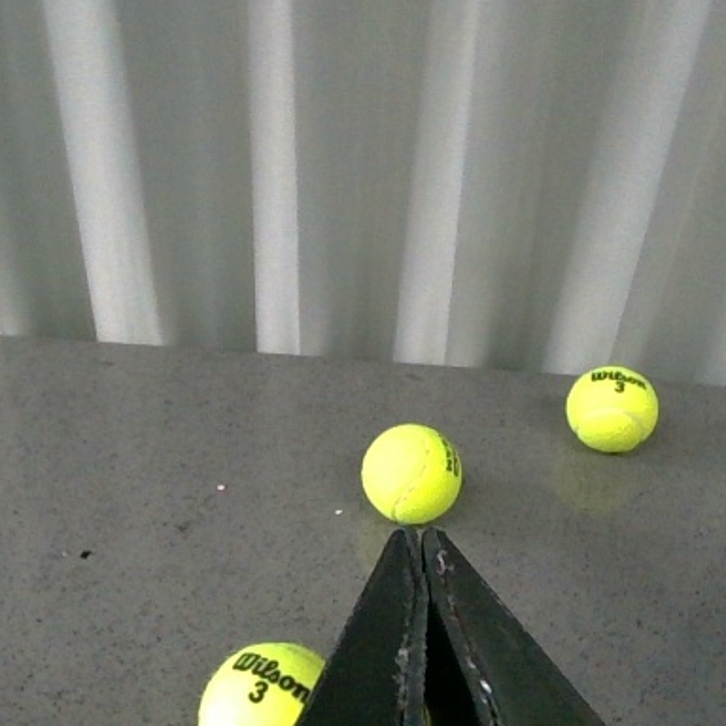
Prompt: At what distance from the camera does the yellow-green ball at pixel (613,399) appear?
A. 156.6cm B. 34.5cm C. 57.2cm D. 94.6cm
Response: C.

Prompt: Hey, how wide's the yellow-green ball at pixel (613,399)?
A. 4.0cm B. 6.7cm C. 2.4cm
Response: B.

